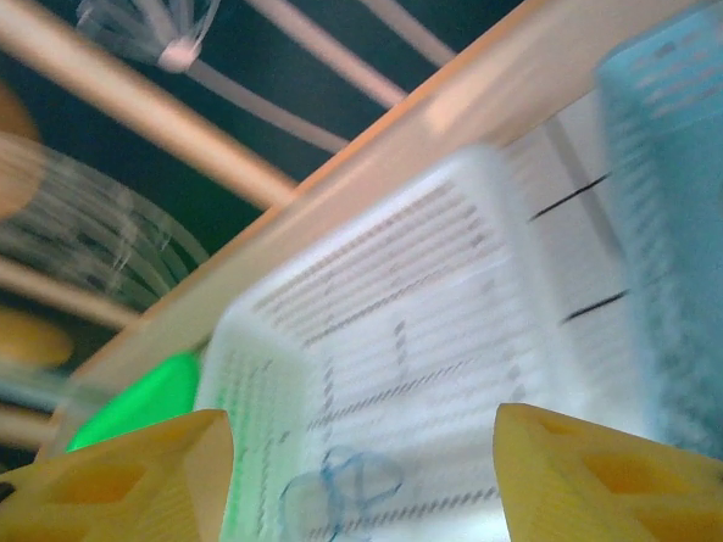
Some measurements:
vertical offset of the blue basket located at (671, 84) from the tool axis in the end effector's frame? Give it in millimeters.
The gripper's vertical error to the blue basket located at (671, 84), expressed in its own frame, is 33 millimeters up.

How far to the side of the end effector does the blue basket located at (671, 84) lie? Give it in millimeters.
208 millimeters to the right, roughly.

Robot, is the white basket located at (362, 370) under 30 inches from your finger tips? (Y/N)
Y

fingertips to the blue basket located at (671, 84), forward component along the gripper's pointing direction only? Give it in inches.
10.4 inches forward.

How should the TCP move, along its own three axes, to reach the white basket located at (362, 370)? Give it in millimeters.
Move the gripper 10 millimeters to the right, 238 millimeters down and 301 millimeters forward.

